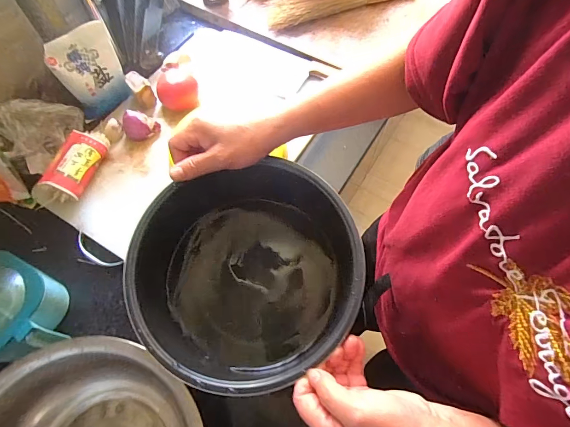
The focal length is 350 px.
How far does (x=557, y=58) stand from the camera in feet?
0.540

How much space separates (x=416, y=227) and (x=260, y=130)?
0.576ft

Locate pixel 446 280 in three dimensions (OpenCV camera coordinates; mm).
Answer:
(115, 48, 250)

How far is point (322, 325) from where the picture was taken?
44.2 centimetres

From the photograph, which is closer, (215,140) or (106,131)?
(215,140)

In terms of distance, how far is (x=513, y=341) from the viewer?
207 millimetres

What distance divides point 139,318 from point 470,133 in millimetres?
315

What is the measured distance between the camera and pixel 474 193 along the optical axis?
0.214m

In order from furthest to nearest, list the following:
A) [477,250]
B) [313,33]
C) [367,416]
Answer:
[313,33] > [367,416] > [477,250]

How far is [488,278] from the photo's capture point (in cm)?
21.7

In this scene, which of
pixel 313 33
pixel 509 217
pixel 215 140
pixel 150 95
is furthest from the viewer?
pixel 313 33

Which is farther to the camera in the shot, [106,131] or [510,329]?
[106,131]

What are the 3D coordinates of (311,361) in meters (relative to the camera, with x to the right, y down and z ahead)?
(0.023, 0.133, 0.316)

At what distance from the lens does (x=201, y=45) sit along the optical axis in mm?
701

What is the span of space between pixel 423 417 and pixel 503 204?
0.170 m

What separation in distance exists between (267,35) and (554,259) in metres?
0.709

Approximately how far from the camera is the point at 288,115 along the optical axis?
35.2 centimetres

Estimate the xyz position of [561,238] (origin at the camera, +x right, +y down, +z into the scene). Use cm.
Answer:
(13.8, 1.2, 17.6)

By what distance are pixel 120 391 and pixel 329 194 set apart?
38.0 cm

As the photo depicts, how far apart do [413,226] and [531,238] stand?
105 mm

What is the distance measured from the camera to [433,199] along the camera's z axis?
0.854ft

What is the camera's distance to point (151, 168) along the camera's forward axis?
2.010ft
